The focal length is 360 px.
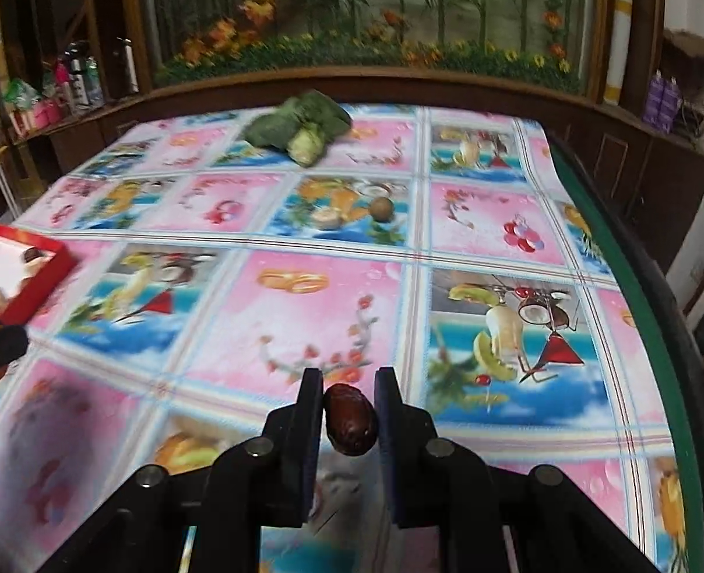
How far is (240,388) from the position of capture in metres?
0.197

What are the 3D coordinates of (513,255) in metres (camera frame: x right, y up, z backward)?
(0.138, 0.027, -0.284)

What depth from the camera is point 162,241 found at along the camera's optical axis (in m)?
0.312

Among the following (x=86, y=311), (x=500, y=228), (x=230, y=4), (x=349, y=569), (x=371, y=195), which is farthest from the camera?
(x=230, y=4)

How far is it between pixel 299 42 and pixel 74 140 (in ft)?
3.683

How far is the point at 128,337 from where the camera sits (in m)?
0.224

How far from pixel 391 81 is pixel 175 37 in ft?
3.104

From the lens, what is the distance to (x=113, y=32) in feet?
3.436

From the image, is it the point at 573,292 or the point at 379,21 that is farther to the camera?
the point at 379,21

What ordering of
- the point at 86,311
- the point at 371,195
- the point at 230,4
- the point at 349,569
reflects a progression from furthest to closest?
1. the point at 230,4
2. the point at 371,195
3. the point at 86,311
4. the point at 349,569

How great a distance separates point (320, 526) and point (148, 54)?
1693 millimetres

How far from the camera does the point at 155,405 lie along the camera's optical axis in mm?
186

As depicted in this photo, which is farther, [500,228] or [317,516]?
[500,228]

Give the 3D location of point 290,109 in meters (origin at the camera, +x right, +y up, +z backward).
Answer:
(-0.078, 0.226, -0.416)

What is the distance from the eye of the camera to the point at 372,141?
1.508 feet

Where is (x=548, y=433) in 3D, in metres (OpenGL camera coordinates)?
(0.110, -0.082, -0.167)

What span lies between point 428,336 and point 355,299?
5.8 centimetres

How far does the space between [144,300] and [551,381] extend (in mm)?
299

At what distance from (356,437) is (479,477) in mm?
45

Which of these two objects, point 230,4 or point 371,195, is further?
point 230,4

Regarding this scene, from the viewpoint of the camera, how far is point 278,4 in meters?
0.973

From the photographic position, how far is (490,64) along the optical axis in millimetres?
1030

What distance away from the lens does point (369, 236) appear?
30.5 centimetres
